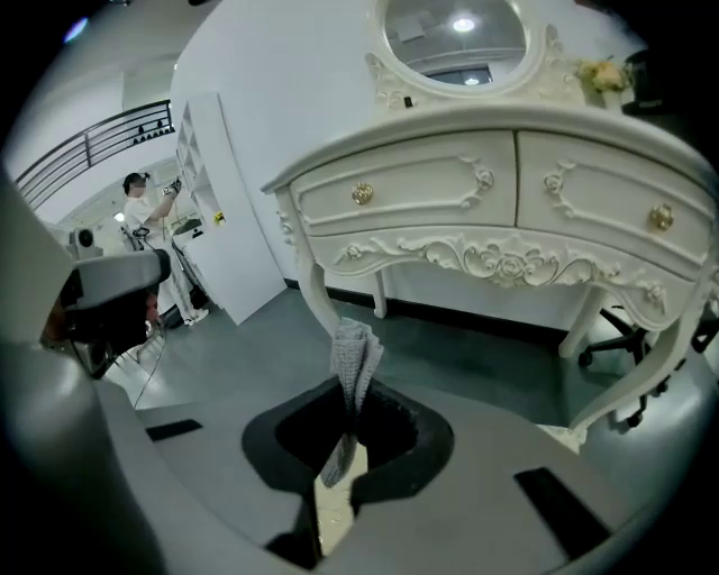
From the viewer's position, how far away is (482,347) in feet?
2.15

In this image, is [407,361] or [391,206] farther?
[407,361]

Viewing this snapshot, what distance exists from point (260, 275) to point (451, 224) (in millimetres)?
1484

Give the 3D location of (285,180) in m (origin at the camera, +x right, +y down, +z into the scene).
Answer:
(-0.146, -0.222, 0.292)

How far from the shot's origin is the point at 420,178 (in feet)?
0.63

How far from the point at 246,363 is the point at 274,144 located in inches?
51.91

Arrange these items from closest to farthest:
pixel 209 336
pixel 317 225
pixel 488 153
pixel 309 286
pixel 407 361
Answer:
pixel 488 153 → pixel 317 225 → pixel 309 286 → pixel 407 361 → pixel 209 336

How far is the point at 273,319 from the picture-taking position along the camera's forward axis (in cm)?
120.4

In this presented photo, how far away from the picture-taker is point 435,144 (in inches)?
6.20

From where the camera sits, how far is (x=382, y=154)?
192mm

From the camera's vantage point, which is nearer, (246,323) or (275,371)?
(275,371)

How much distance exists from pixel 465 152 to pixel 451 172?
0.03 meters

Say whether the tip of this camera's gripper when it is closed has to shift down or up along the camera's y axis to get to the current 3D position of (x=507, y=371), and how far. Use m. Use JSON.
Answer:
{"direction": "down", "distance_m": 0.284}

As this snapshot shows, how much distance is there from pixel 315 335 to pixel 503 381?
98.2 centimetres

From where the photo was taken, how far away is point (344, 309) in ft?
3.65

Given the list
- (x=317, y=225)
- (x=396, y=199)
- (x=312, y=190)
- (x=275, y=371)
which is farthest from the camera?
(x=275, y=371)

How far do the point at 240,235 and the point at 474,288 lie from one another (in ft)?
5.13

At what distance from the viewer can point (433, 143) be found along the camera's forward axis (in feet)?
0.52

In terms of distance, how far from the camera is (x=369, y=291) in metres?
1.00

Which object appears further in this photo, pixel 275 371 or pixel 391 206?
pixel 275 371

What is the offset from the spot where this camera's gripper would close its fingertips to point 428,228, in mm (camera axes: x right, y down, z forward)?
(109, -143, 122)

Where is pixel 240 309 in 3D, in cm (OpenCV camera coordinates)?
(-96.4, 15.7, 123.0)

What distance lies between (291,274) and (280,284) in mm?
195

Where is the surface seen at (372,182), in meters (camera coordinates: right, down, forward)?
(0.020, -0.156, 0.221)

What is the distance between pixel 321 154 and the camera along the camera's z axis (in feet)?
0.69

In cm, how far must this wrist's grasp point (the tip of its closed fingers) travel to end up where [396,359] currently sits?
71.2

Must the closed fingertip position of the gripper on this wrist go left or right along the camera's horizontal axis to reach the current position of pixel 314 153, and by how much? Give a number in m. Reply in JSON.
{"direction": "left", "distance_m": 0.061}
